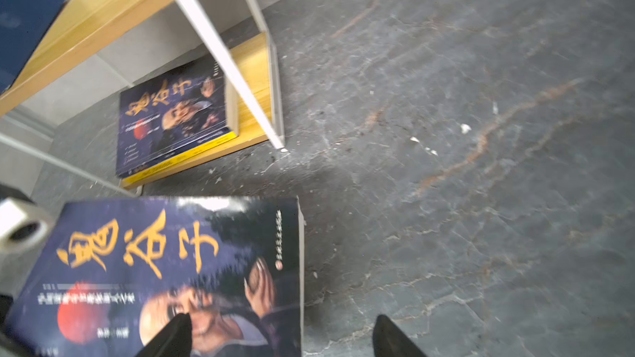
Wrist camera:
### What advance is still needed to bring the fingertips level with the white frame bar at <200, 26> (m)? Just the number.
0.156

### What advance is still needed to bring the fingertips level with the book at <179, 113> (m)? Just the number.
0.301

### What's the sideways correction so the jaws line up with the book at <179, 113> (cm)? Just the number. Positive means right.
-15.8

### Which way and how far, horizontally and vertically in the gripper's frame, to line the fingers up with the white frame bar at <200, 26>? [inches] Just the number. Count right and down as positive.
-2.6, -4.4

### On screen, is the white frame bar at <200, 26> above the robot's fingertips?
yes

